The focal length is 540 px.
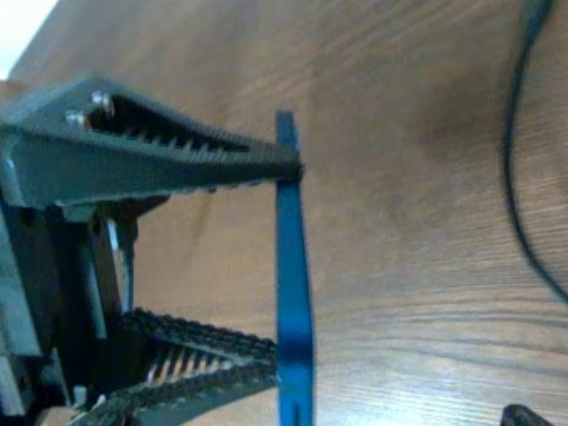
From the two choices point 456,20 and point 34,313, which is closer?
point 34,313

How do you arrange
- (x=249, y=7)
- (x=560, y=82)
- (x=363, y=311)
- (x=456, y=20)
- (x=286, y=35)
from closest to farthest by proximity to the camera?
(x=560, y=82)
(x=456, y=20)
(x=363, y=311)
(x=286, y=35)
(x=249, y=7)

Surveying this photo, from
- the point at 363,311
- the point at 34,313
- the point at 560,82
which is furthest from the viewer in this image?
the point at 363,311

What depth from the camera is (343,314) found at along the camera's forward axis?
322mm

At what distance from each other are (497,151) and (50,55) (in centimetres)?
66.0

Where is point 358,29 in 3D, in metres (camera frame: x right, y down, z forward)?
(0.042, -0.102, 0.303)

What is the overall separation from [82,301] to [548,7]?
0.219m

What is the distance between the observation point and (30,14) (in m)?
0.719

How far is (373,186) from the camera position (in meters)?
0.299

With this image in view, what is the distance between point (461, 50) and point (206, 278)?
27.6 cm

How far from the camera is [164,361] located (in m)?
0.221

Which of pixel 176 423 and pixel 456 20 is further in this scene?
pixel 456 20

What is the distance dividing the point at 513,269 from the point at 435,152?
0.069 m

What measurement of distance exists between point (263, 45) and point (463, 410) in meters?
0.260

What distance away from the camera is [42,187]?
14.4 centimetres

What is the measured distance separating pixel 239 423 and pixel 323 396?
0.359 feet

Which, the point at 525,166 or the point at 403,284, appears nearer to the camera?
the point at 525,166

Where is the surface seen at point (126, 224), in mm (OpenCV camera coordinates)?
(-71, 6, 251)

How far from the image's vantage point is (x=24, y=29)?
0.755 meters

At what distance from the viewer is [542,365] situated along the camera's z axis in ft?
0.739

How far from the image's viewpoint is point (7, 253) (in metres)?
0.150

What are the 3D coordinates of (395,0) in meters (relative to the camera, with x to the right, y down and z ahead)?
(0.058, -0.110, 0.281)

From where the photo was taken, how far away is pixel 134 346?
0.216 metres
